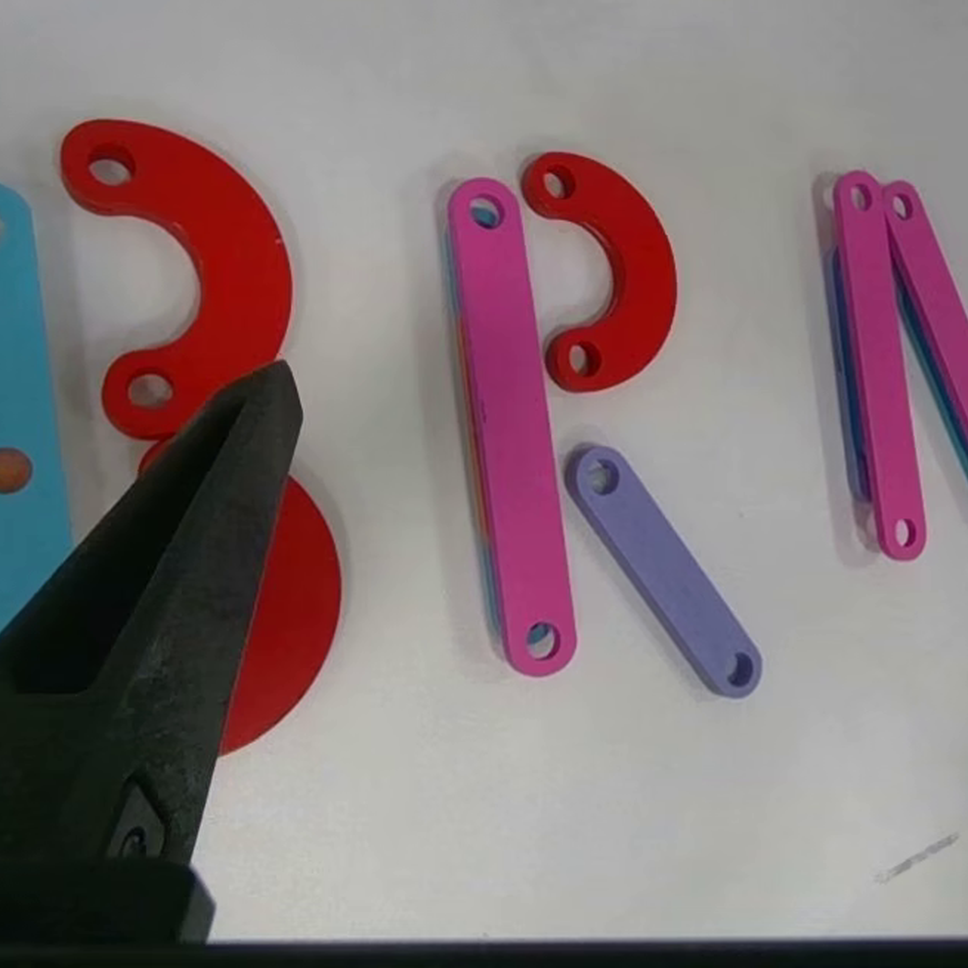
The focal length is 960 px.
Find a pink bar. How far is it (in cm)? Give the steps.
Location: (519, 489)
Edges: (480, 180), (540, 674)
Apparent size = sqrt((540 - 480)^2 + (674 - 180)^2) = 498 px
Real size: about 13.0 cm
Depth = focal length * real size / apparent size = 960 * 13.0 / 498 = 25.1 cm
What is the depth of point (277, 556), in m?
0.221
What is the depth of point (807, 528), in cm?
30.9
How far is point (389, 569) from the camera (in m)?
0.240
